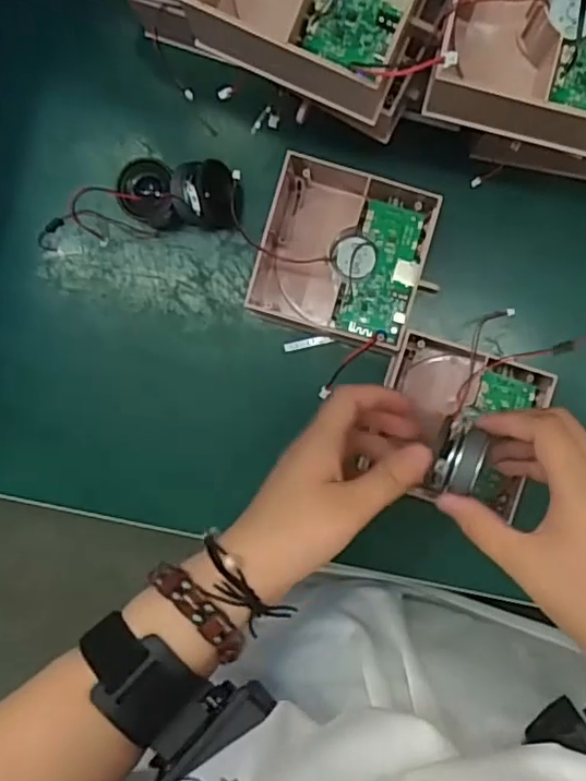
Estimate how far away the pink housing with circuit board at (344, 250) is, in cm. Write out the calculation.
Opposite edges: (363, 171), (316, 332)
Actual size ~ 10.9 cm
Apparent size = sqrt((363 - 316)**2 + (332 - 171)**2) = 168 px
Focal length ~ 670 px
Depth = focal length * actual size / apparent size = 670 * 10.9 / 168 = 43.5 cm
